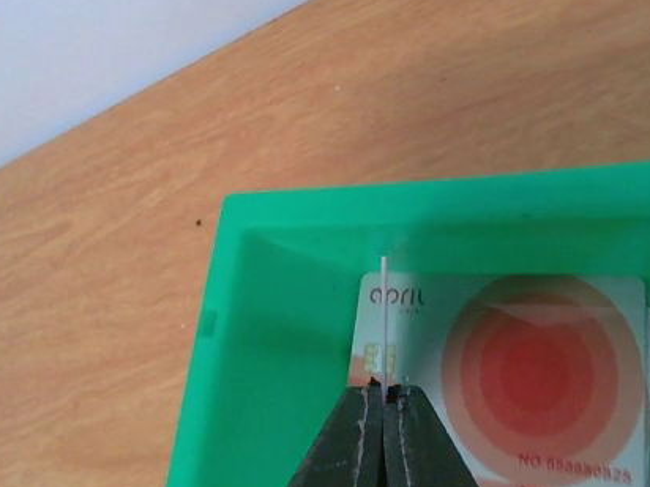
Query: The spot at pixel column 387, row 309 — depth?
A) 68.7 centimetres
B) 35.5 centimetres
C) 18.3 centimetres
D) 9.4 centimetres
Result: C) 18.3 centimetres
Query: Pick the farther one: the spot at pixel column 5, row 290 or the spot at pixel column 305, row 221.
A) the spot at pixel column 5, row 290
B) the spot at pixel column 305, row 221
Result: A) the spot at pixel column 5, row 290
Query: What's the camera's distance to the spot at pixel column 428, row 246?
A) 31.6 centimetres
B) 15.1 centimetres
Result: B) 15.1 centimetres
Query: how far the spot at pixel column 450, row 416 from the spot at pixel column 387, row 309
A) 1.2 centimetres
B) 2.1 centimetres
C) 3.5 centimetres
Result: C) 3.5 centimetres
Query: Give me the direct distance from the spot at pixel column 224, row 202 to the spot at pixel column 428, row 246.
A) 12.8 centimetres
B) 5.6 centimetres
C) 8.4 centimetres
Result: B) 5.6 centimetres
Query: Can you estimate how far the spot at pixel column 5, row 290 is from the spot at pixel column 556, row 330?
A) 148.8 centimetres
B) 90.4 centimetres
C) 33.3 centimetres
D) 54.9 centimetres
Result: C) 33.3 centimetres
Query: How far from the camera would you say the spot at pixel column 556, row 330 is?
A) 7.5 centimetres
B) 68.6 centimetres
C) 32.8 centimetres
D) 15.7 centimetres
Result: D) 15.7 centimetres
